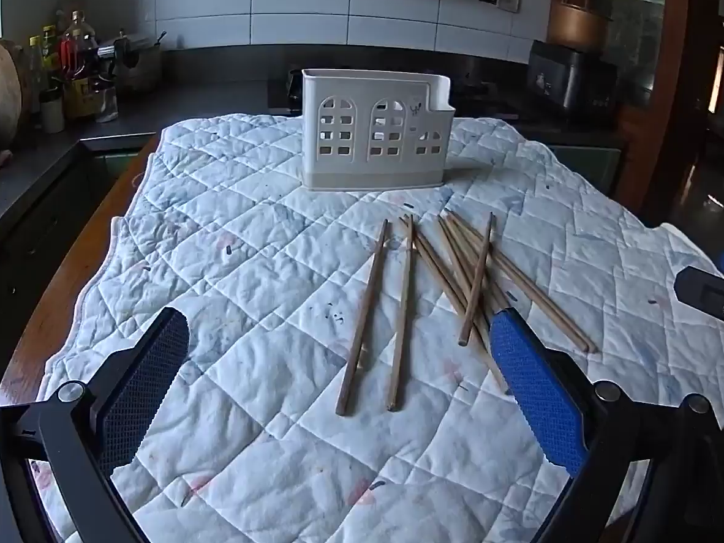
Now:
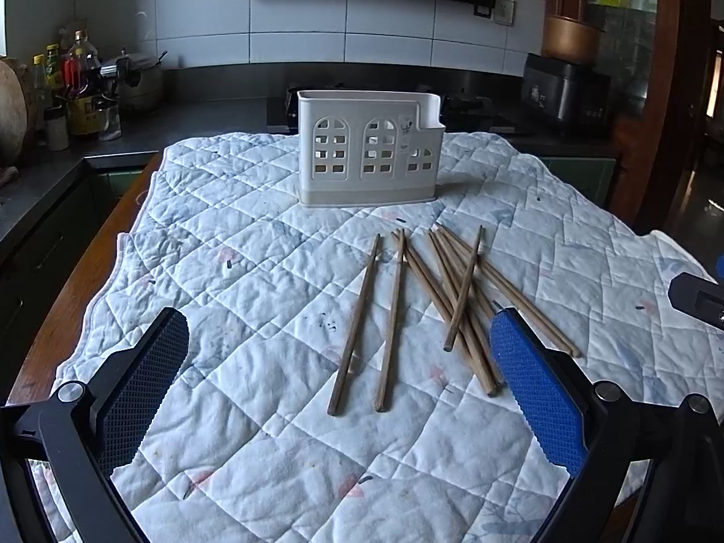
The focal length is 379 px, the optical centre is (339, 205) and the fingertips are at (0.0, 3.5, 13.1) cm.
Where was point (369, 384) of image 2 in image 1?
[379, 380]
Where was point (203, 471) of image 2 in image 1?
[202, 476]
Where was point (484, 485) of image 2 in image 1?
[501, 489]
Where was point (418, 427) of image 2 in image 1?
[432, 428]
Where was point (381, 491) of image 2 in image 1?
[395, 498]
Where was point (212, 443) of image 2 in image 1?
[211, 445]
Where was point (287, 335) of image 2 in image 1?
[291, 327]
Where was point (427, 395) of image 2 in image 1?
[441, 392]
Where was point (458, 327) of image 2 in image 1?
[472, 320]
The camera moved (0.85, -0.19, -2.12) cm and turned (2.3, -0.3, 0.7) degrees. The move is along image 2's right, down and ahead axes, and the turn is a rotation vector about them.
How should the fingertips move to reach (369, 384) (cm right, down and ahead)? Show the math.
Same point in image 1: (379, 380)
Lens distortion: too large to triangulate
Estimated depth ≈ 25.3 cm
Right of the camera ≈ 2.2 cm
Down from the camera ≈ 13.0 cm
From the fingertips = (right, down, depth) − fingertips = (2.2, 13.0, 25.3) − (0.0, 3.5, 13.1) = (2.2, 9.5, 12.2) cm
Between the fingers? no
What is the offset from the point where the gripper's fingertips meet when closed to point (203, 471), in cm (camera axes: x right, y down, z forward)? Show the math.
Same point in image 1: (202, 476)
Lens distortion: large, but it has little effect on this depth
With the camera's turn undone = (202, 476) rotated by (-2.3, 0.3, -0.7) degrees = (204, 501)
Disparity in y = 501 − 471 = 30 px
Pixels from centre = 501 − 205 = 296 px
Depth = (focal length × move down − pixels from centre × move ahead) ÷ disparity = (379 × (-0.19) − 296 × (-2.12)) ÷ 30 = (-72.01 − (-627.52)) ÷ 30 = 555.51 ÷ 30 = 18.5 cm
Right of the camera ≈ -8.6 cm
Down from the camera ≈ 16.9 cm
From the fingertips = (right, down, depth) − fingertips = (-8.6, 16.9, 18.5) − (0.0, 3.5, 13.1) = (-8.6, 13.4, 5.4) cm
Between the fingers? no
